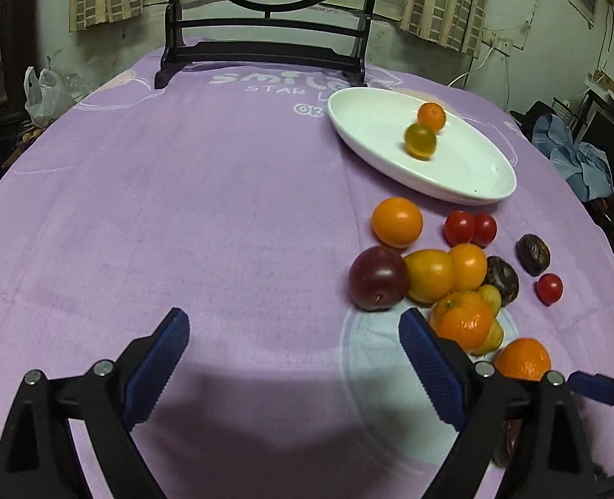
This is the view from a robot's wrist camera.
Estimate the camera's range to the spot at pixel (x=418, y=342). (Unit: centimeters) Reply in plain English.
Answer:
Looking through the camera, the spot at pixel (x=418, y=342) is about 9.7 centimeters away.
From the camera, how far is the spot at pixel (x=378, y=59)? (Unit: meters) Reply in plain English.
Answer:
Seen from the camera, the spot at pixel (x=378, y=59) lies at a depth of 0.924 meters.
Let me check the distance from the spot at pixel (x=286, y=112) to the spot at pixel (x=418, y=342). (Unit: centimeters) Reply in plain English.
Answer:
The spot at pixel (x=286, y=112) and the spot at pixel (x=418, y=342) are 31.1 centimeters apart.
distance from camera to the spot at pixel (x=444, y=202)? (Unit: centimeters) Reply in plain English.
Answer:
The estimated depth of the spot at pixel (x=444, y=202) from the camera is 26.1 centimeters.
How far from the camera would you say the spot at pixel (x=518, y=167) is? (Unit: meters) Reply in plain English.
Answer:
The camera sees the spot at pixel (x=518, y=167) at a depth of 0.351 meters.
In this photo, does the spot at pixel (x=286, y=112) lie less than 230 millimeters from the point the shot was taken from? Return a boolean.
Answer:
false
